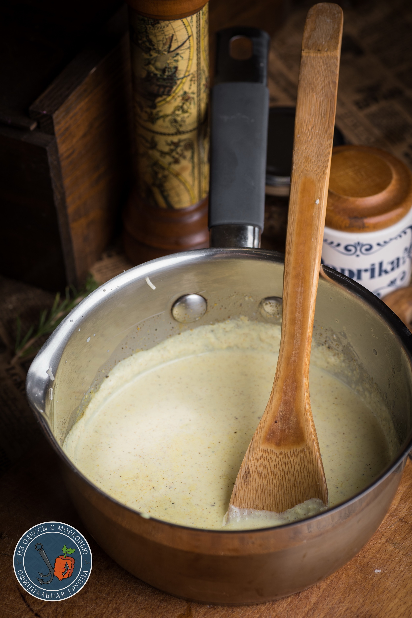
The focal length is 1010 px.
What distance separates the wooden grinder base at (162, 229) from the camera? 64.5cm or so.
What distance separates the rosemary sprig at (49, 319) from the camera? 64.8cm or so.
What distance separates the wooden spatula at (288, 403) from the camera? 51.1cm or so.
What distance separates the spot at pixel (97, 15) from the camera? 62.4cm or so.
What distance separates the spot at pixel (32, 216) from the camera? 62.4cm or so.
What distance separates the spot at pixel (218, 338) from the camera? 59.0cm or so.
